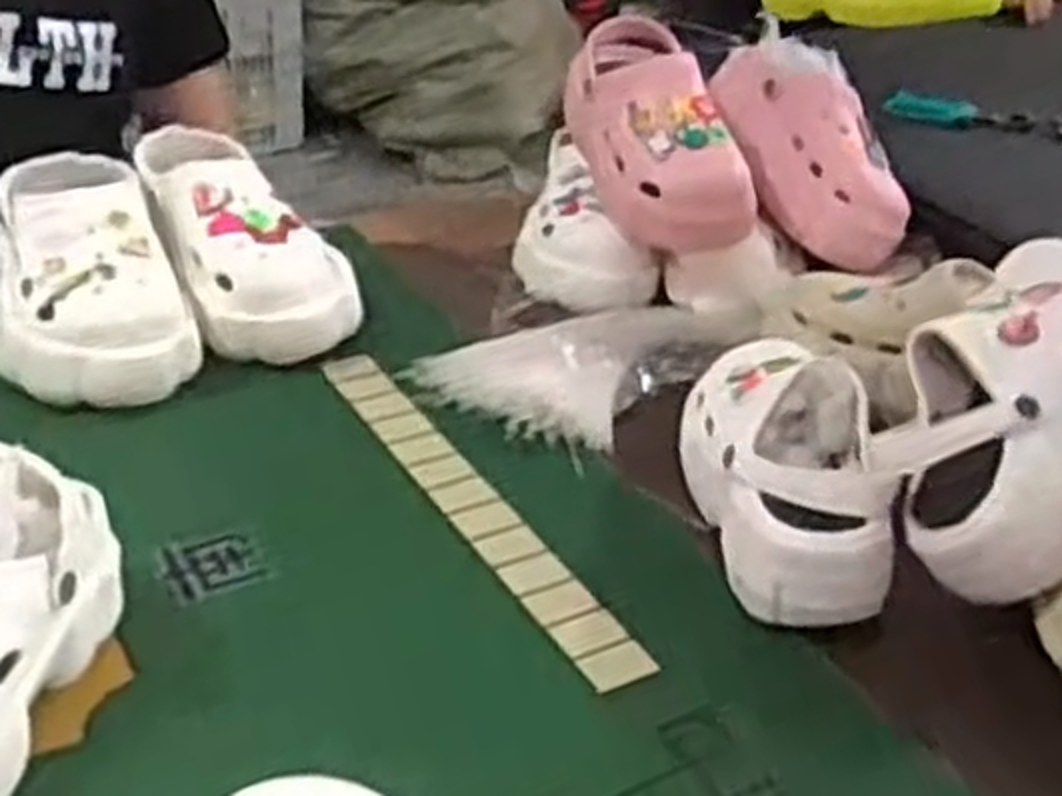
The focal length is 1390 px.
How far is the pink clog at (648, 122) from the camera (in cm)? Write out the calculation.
Endpoints: (602, 23), (714, 253)
Real size ~ 21.6 cm
Apparent size = sqrt((714 - 602)**2 + (253 - 23)**2) = 256 px
Depth = focal length * real size / apparent size = 1390 * 21.6 / 256 = 117.3 cm
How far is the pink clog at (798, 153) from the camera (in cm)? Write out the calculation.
Endpoints: (757, 40), (868, 274)
Real size ~ 22.6 cm
Apparent size = sqrt((868 - 757)**2 + (274 - 40)**2) = 259 px
Depth = focal length * real size / apparent size = 1390 * 22.6 / 259 = 121.3 cm
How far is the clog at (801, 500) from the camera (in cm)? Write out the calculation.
Endpoints: (745, 341), (841, 627)
Real size ~ 19.0 cm
Apparent size = sqrt((841 - 745)**2 + (627 - 341)**2) = 302 px
Depth = focal length * real size / apparent size = 1390 * 19.0 / 302 = 87.5 cm
